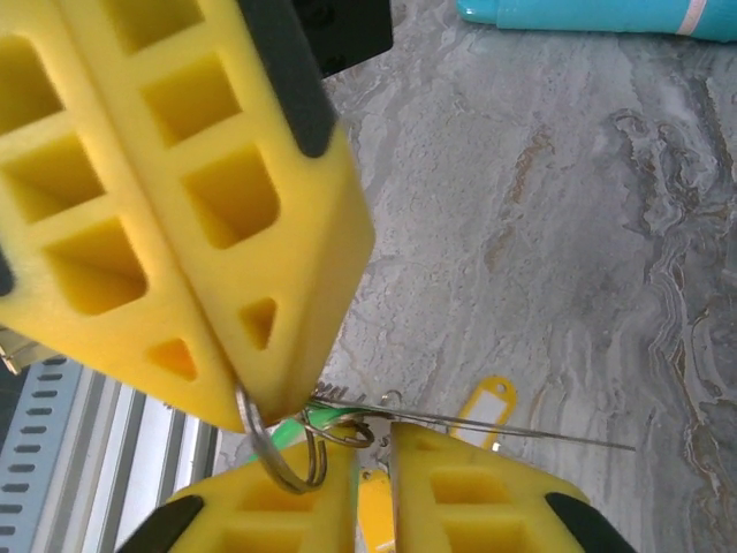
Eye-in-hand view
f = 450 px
In terms of distance to the camera, which is greater: the surface at 707,210 or the surface at 720,78? -> The surface at 720,78
What is the Euclidean distance between the surface at 309,159 and the surface at 460,366? -> 221 mm
What's the distance to the surface at 661,313 from the camera position? -> 253 mm
The surface at 585,126 vs the surface at 309,159: is the first one nearer the camera? Write 1 for yes and 0 for no. -> 0
Depth reading at the surface at 460,366? -> 257 mm
Distance of the surface at 691,288 from camera < 100 mm? Write 1 for yes and 0 for no. -> 0
